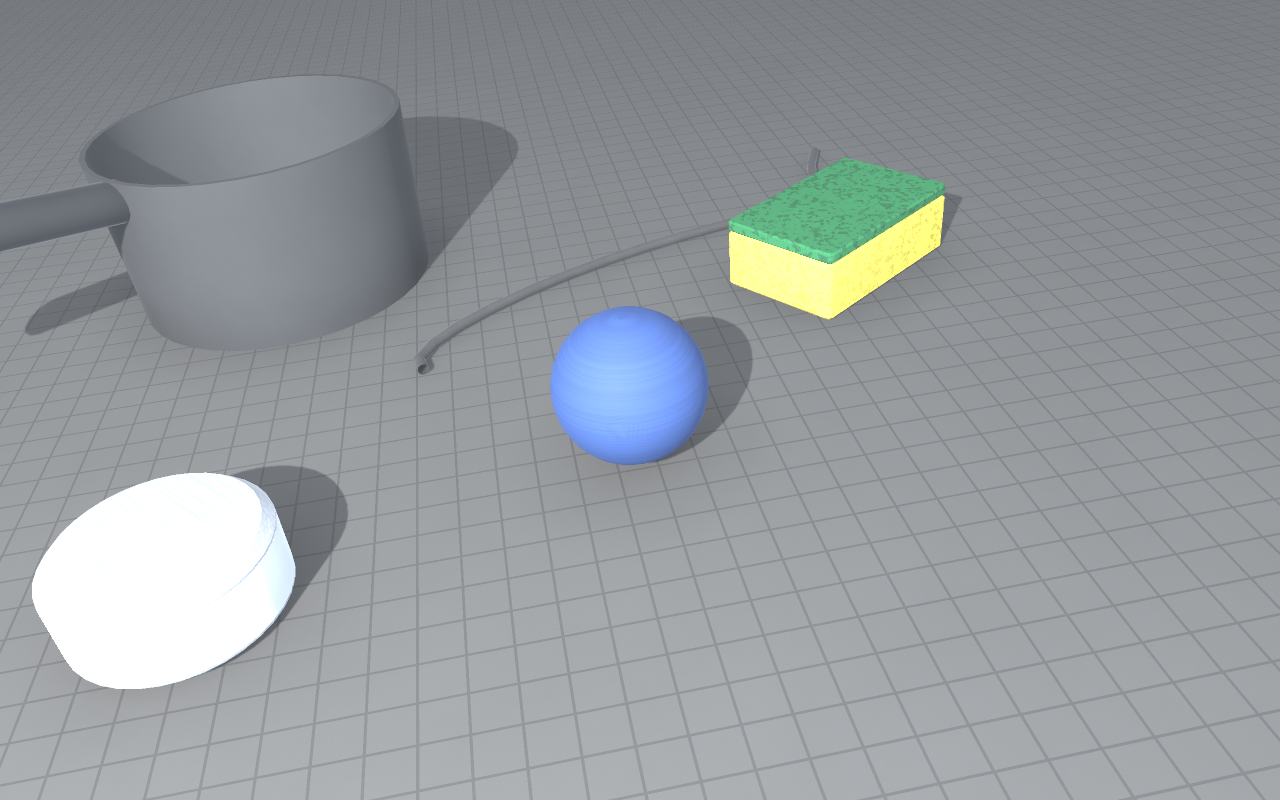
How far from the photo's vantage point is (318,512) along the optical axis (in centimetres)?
43.5

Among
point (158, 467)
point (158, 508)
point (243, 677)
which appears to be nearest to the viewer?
point (243, 677)

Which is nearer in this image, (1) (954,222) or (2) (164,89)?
(1) (954,222)

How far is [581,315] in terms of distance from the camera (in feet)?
1.82

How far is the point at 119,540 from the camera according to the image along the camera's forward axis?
376 millimetres

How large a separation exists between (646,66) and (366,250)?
0.43m

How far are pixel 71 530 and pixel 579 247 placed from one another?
1.073ft

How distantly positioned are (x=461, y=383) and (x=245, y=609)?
0.569 feet

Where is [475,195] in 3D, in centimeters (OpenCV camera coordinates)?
(-11.2, -13.9, 69.9)

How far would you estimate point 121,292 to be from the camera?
2.040 feet

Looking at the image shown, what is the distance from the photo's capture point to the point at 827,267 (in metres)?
0.51

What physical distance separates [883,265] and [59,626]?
40.7cm

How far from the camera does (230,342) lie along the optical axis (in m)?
0.55

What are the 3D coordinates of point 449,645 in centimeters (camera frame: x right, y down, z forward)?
(-6.8, 8.8, 36.8)

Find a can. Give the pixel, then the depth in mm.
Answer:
[165,580], 356 mm

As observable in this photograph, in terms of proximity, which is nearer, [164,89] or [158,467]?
[158,467]

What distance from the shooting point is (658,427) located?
0.41 metres

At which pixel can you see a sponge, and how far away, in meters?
(835, 235), 0.522 meters

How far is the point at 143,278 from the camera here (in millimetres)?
545
